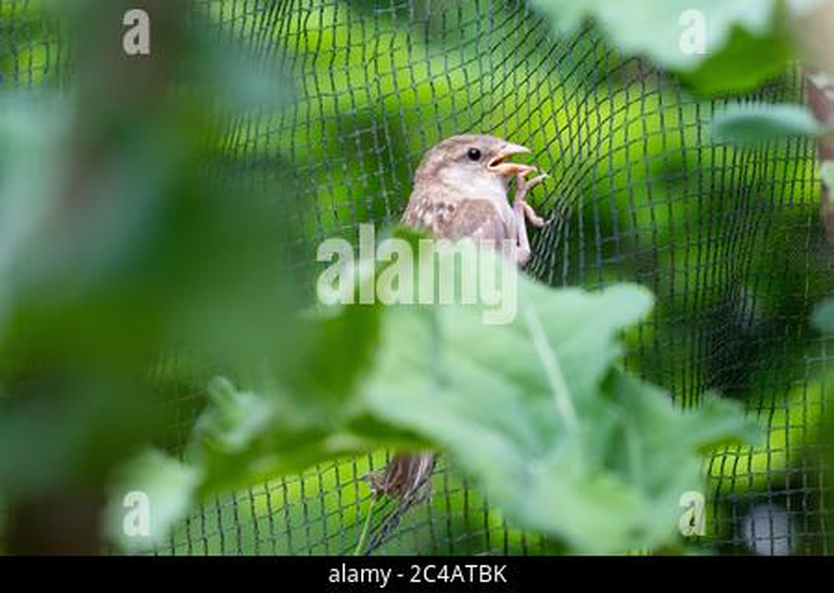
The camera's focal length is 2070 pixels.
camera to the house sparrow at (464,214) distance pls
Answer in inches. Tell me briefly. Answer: From the lens, the house sparrow at (464,214) is about 25.1 inches away.
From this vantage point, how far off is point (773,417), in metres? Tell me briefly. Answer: The distance from the camera to point (773,417) is 0.573 metres.
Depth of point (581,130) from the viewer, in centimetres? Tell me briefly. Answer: The z-distance from the camera to point (581,130) is 58.5 centimetres.
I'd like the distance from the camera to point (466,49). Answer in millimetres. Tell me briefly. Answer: Seen from the camera, point (466,49) lies at a depth of 599 millimetres.
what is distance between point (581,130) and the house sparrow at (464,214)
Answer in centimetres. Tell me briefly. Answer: From point (581,130) to the house sparrow at (464,214) it is 6.5 centimetres.
